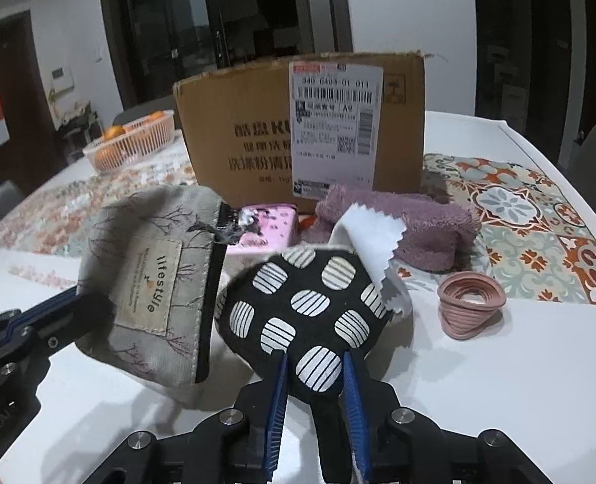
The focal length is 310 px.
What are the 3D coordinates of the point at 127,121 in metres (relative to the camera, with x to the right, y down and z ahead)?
(-0.594, -0.435, 0.903)

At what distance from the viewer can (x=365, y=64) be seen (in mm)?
197

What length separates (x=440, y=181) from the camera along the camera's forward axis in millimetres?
334

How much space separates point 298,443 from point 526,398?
5.20 inches

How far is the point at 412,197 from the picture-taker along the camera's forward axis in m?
0.227

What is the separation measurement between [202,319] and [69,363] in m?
0.171

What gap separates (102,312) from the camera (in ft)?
0.413

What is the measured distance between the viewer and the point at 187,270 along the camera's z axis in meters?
0.134

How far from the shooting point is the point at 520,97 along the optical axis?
2414 millimetres

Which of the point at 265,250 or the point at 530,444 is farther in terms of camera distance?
the point at 265,250

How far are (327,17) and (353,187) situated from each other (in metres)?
1.488

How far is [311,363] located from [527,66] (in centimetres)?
379.6

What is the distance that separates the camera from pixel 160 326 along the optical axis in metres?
0.128

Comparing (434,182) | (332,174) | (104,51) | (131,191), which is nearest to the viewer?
(332,174)

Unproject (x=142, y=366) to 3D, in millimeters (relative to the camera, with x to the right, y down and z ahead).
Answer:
(-73, 55, 121)

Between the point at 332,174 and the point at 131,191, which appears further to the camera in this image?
the point at 131,191

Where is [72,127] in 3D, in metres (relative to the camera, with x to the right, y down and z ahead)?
(-1.666, -0.898, 1.715)

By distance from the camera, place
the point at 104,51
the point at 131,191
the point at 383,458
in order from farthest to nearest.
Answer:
the point at 104,51
the point at 131,191
the point at 383,458

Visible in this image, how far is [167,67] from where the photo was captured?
5.406ft

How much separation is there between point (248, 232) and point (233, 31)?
4098mm

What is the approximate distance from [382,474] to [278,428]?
0.108 ft

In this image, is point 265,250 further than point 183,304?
Yes

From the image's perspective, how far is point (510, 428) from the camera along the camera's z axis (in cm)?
11.1
